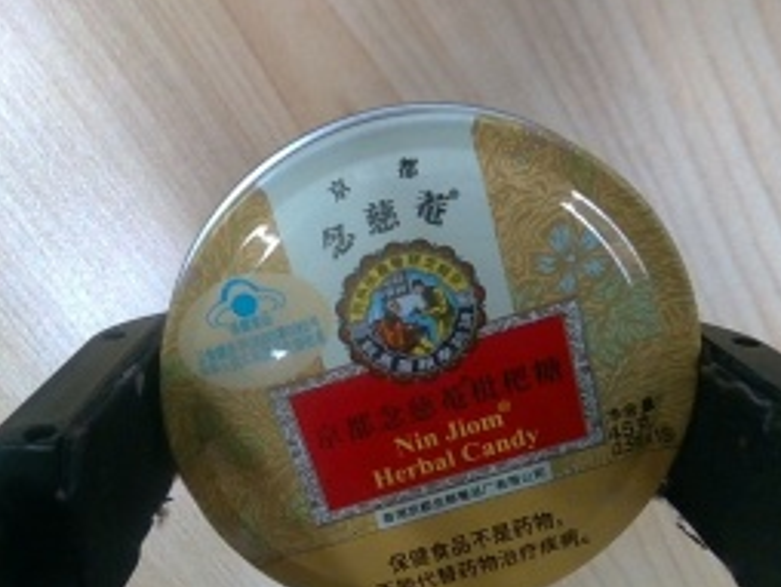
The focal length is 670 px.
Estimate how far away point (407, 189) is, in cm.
7.5
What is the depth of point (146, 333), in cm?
9.2
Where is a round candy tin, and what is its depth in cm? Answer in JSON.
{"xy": [428, 351], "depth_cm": 8.0}
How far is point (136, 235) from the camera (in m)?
0.163
